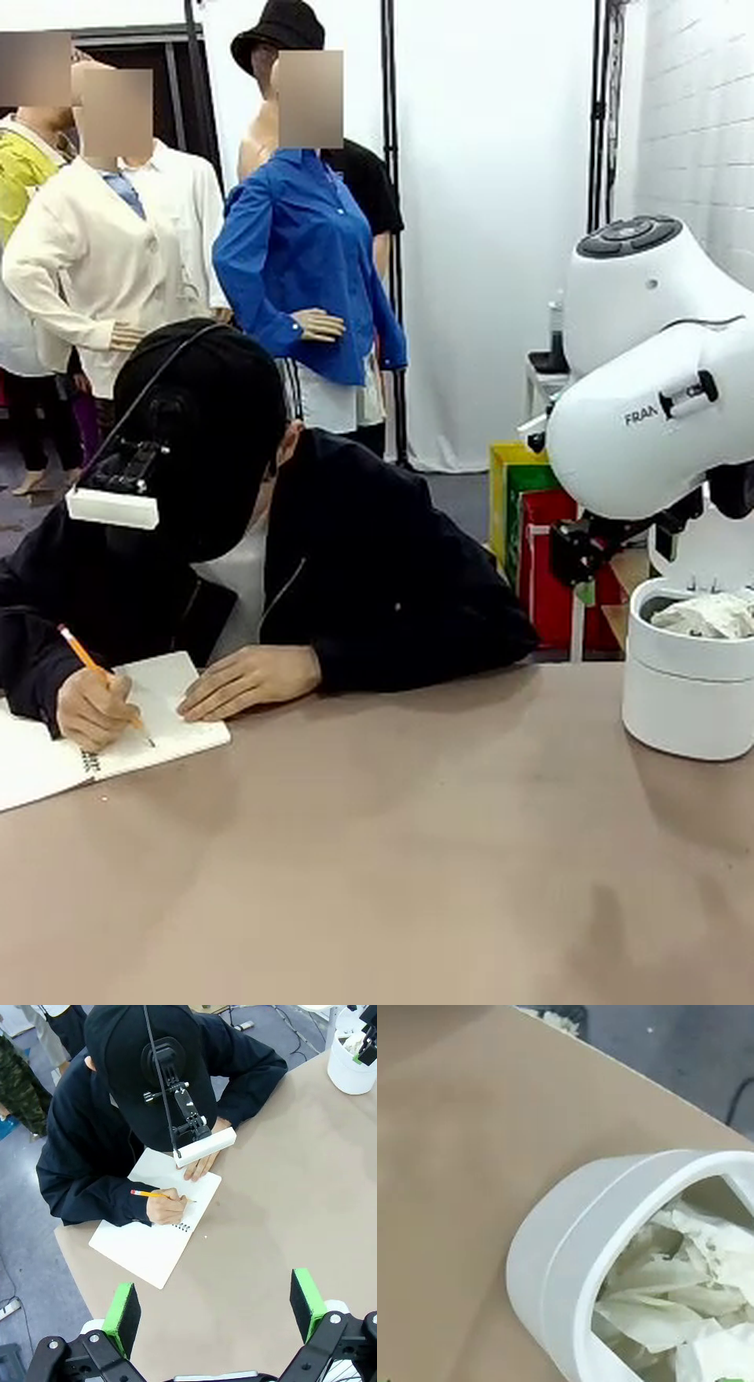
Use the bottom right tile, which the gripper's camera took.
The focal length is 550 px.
- Please identify which of the paper seen at column 708, row 1304 and the spot at pixel column 487, row 1170 is nearest the camera.
- the paper seen at column 708, row 1304
- Please identify which of the spot at pixel column 439, row 1262 and the spot at pixel column 700, row 1237 is nearest the camera.
- the spot at pixel column 700, row 1237
- Please identify which of the spot at pixel column 469, row 1005 and the spot at pixel column 689, row 1162 is nearest the camera.
- the spot at pixel column 689, row 1162
- Compute the depth of the spot at pixel column 498, row 1289 in camera coordinates. I need it in cm.
- approximately 32.4 cm
- Say the depth of the spot at pixel column 529, row 1204. I need it in cm.
- approximately 32.8 cm
